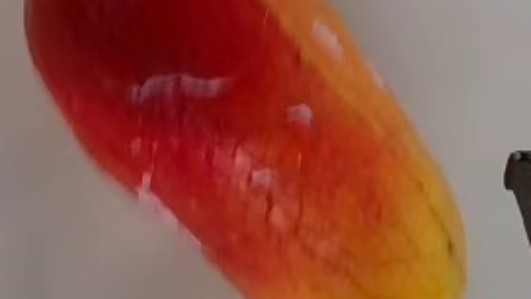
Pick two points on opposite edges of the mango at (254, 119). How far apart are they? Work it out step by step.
True size ≈ 4.6 cm
Edges: (169, 215), (342, 21)
Size in the image = √((342 - 169)² + (215 - 21)²) = 260 px
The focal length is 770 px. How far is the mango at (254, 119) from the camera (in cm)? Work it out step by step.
Distance from the camera = focal length · true size / size in the image = 770 · 4.6 / 260 = 13.6 cm
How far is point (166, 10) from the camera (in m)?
0.121
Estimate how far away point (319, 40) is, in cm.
12.9
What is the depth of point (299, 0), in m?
0.130
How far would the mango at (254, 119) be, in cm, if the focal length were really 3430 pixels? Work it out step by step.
Distance from the camera = focal length · true size / size in the image = 3430 · 4.6 / 260 = 60.7 cm
